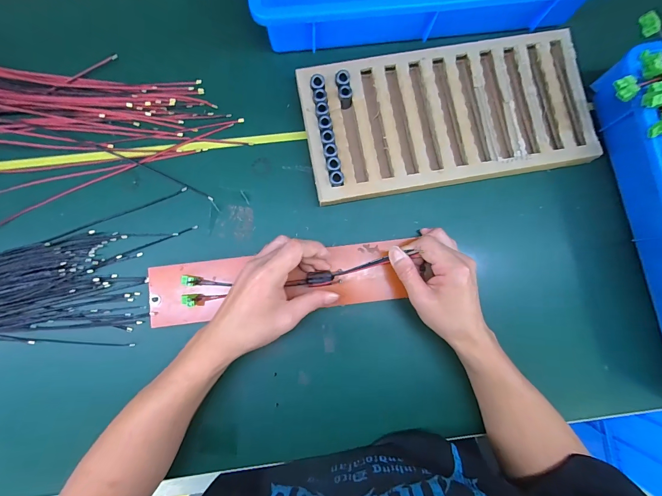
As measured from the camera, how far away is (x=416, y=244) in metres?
0.353

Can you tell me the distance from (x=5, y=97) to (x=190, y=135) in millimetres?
226

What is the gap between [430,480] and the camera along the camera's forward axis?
0.294 meters

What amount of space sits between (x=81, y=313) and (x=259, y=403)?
0.235 metres

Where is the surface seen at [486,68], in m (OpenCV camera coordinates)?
(0.202, -0.234, 0.421)

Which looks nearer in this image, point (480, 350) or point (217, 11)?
point (480, 350)

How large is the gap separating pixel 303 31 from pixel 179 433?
47.5 cm

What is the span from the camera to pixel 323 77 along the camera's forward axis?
0.396 meters

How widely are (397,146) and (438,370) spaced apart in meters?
0.276

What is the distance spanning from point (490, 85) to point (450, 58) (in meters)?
0.064

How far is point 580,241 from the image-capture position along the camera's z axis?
0.406 metres

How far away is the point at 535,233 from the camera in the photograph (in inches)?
16.25

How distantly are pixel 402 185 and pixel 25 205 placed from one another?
0.459m

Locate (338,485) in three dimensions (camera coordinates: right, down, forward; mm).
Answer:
(7, 228, 310)

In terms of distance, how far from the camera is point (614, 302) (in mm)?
404

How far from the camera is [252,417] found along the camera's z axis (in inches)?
14.93

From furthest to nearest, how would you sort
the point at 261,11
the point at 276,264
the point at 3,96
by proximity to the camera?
1. the point at 3,96
2. the point at 261,11
3. the point at 276,264

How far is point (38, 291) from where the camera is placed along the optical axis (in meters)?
0.379

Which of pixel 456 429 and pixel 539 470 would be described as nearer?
pixel 539 470

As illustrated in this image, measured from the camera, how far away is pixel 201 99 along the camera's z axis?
16.48 inches

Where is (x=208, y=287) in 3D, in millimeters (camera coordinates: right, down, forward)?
(-148, 47, 392)

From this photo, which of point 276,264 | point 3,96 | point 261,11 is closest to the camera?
point 276,264

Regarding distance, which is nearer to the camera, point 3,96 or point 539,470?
point 539,470
